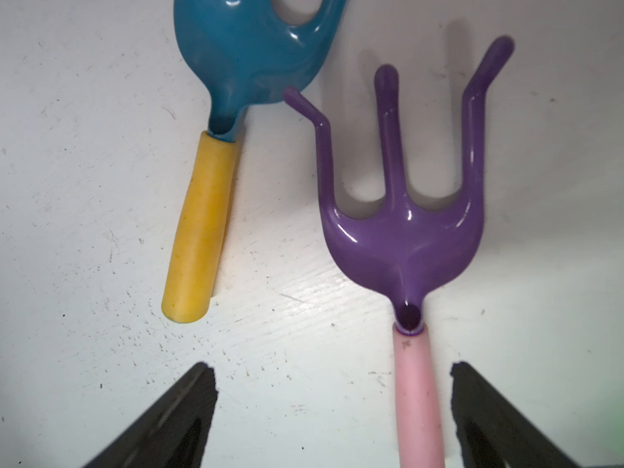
(1) If the yellow handle seen at (205, 210) started tipping sideways toward the pink handle seen at (419, 432), which side of the yellow handle seen at (205, 210), left or right as the camera sees it, would need a brace?
1: left 2: right
Solution: 2
(2) Trimming the image from the top edge downward, which of the pink handle seen at (419, 432) or the yellow handle seen at (205, 210) stays visible longer?
1: the pink handle 2: the yellow handle
Solution: 1
(3) If a banner gradually covered the image from the top down, which of the yellow handle seen at (205, 210) or the pink handle seen at (419, 432) would be hidden first?
1: the pink handle 2: the yellow handle
Solution: 2
(4) If someone at the camera is told to take the rightmost of the two, which do they pick, the pink handle seen at (419, 432) or the yellow handle seen at (205, 210)?
1: the pink handle 2: the yellow handle
Solution: 1
